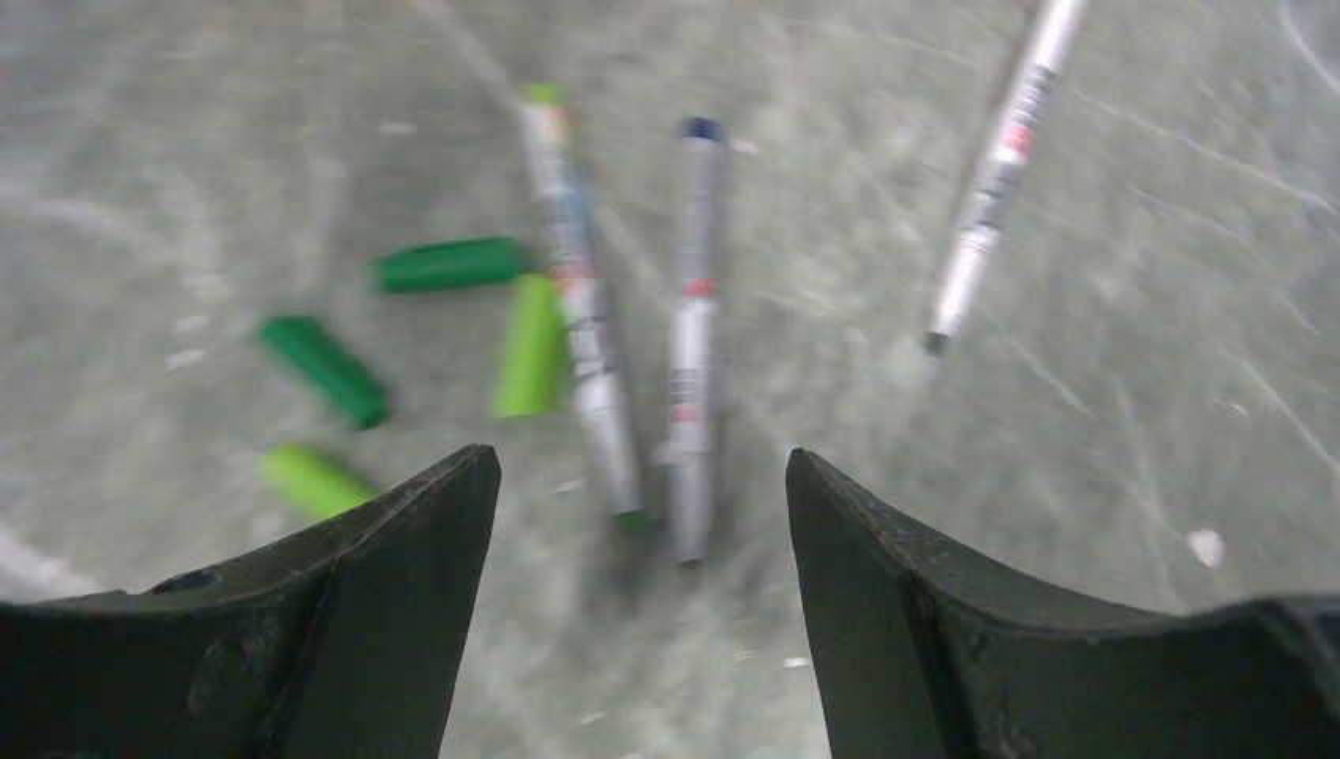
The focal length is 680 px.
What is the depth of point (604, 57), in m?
0.216
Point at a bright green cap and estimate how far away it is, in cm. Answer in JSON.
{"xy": [533, 359], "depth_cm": 19.2}
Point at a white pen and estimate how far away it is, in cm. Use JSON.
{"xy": [583, 299], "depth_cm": 19.7}
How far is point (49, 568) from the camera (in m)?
0.191
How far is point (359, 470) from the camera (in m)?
0.196
